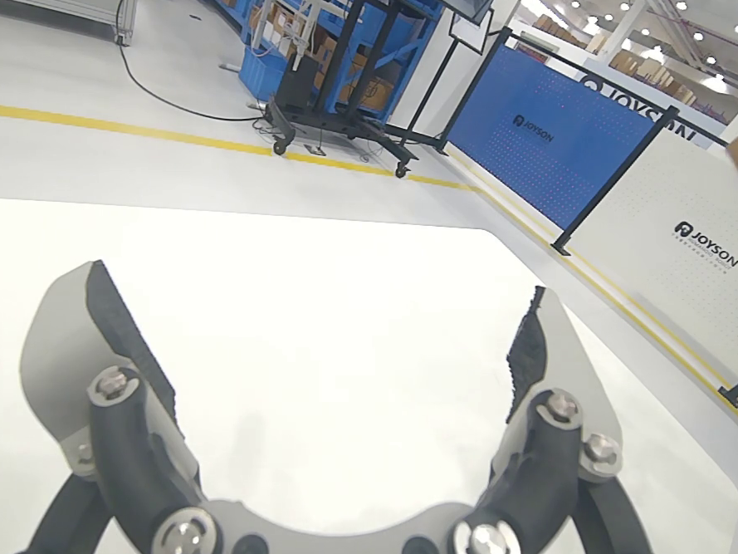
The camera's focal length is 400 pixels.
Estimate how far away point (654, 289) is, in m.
2.661
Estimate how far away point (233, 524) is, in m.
0.062
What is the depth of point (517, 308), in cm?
63.9
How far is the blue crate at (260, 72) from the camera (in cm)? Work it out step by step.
Physical size: about 34.1 cm
Opposite edges: (256, 97), (267, 52)
Apparent size = sqrt((267 - 256)^2 + (97 - 52)^2) = 46 px
Distance from the camera = focal length * physical size / apparent size = 400 * 34.1 / 46 = 296.5 cm
